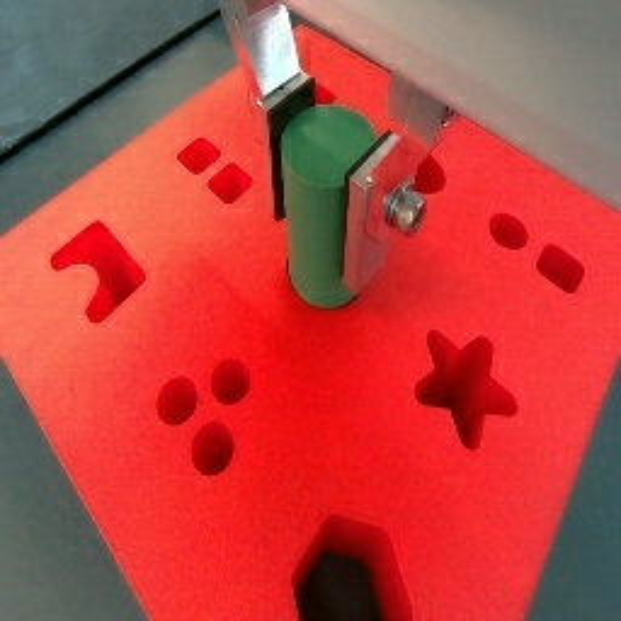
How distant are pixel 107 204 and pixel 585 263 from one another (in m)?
0.22

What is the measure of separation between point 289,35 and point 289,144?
0.089 ft

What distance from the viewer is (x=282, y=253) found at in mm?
169

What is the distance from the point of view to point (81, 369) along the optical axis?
143 millimetres

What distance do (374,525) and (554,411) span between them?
76mm

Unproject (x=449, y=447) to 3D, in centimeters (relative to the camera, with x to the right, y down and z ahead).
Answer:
(5.1, 3.6, 13.2)

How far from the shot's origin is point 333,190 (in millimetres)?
118

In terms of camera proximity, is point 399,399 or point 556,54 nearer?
point 556,54

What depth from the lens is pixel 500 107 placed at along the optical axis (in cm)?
6.8

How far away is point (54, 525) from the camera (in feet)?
0.55

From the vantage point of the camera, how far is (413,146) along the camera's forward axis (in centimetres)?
11.3

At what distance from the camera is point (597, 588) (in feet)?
0.52

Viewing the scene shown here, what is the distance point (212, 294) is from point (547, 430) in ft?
0.44

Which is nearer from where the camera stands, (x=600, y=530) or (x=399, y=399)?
(x=399, y=399)

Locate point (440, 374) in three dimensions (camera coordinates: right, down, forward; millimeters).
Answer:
(58, 21, 161)

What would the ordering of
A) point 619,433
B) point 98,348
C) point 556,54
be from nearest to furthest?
point 556,54 → point 98,348 → point 619,433

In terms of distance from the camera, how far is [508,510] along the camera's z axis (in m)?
0.12

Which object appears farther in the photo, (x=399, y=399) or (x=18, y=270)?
(x=18, y=270)

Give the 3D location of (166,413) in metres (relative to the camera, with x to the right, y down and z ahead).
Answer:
(-0.052, 0.029, 0.142)

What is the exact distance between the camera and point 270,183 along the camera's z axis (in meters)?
0.14

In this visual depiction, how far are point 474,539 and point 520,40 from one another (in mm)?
107

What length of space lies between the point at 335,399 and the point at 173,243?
91 millimetres

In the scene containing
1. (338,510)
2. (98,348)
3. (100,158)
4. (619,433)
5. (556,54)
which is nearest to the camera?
(556,54)
